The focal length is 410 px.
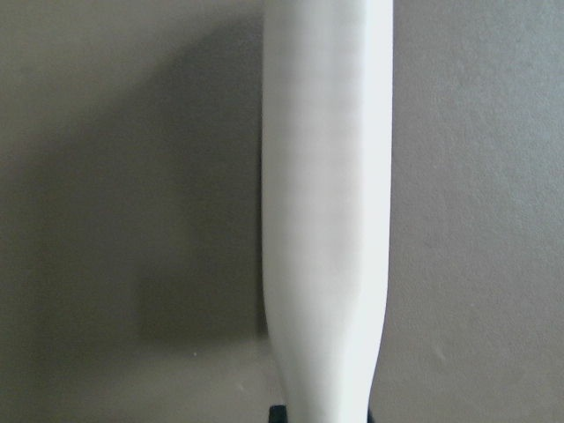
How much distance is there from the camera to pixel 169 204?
0.609ft

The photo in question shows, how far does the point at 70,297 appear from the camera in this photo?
186 mm

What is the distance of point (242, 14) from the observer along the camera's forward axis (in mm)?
185

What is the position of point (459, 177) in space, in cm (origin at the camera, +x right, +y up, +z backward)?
(8.1, 1.5, -18.6)

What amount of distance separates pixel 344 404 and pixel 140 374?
121 millimetres

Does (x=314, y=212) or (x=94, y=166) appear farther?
(x=94, y=166)

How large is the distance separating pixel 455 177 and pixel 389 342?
81mm

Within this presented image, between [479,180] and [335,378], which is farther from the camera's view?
[479,180]

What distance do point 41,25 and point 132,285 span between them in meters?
0.126

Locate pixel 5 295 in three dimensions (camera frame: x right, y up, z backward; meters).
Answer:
(-0.127, -0.039, -0.185)

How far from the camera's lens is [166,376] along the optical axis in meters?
0.186

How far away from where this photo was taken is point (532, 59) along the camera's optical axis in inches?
7.32

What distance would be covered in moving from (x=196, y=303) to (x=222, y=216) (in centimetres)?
4.2

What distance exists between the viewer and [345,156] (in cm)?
10.3

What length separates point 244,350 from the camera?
186mm

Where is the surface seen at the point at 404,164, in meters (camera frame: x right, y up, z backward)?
(0.055, 0.021, -0.186)

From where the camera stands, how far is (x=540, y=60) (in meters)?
0.186

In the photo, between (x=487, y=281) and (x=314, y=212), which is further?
(x=487, y=281)

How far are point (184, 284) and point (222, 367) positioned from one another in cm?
4.2

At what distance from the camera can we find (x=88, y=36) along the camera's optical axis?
18.5 centimetres

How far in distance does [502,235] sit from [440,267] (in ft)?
0.106
